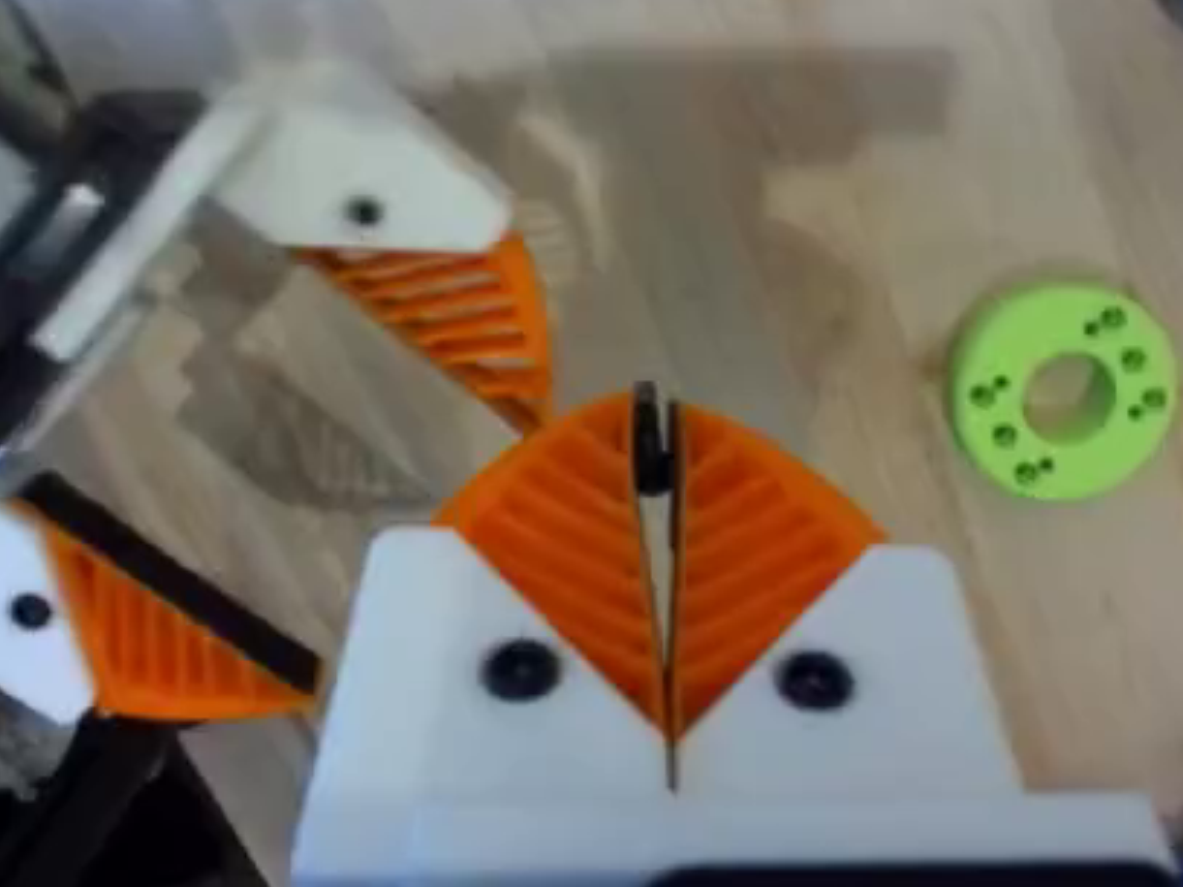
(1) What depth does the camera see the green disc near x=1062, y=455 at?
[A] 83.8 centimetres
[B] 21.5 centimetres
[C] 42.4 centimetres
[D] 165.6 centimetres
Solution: C
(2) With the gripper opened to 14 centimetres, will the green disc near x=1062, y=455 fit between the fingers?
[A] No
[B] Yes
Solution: B
